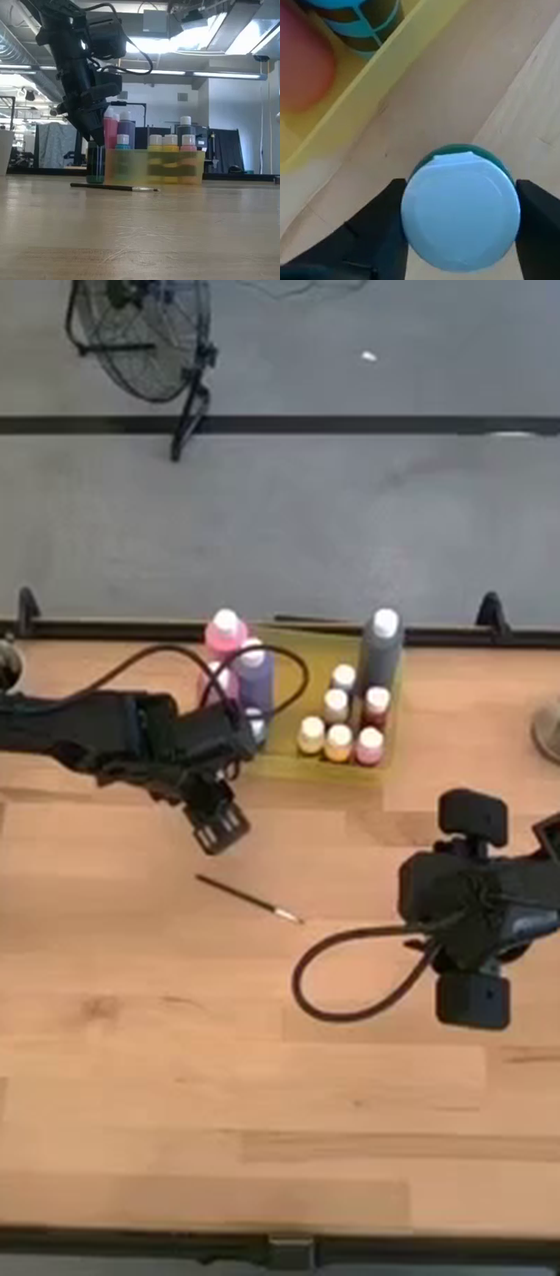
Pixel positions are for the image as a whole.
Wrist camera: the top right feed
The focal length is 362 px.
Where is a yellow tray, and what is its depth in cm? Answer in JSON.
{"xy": [400, 40], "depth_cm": 12.6}
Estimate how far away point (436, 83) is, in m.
0.183
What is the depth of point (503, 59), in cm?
18.2
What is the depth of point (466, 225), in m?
0.081
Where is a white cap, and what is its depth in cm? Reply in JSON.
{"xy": [461, 211], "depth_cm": 8.1}
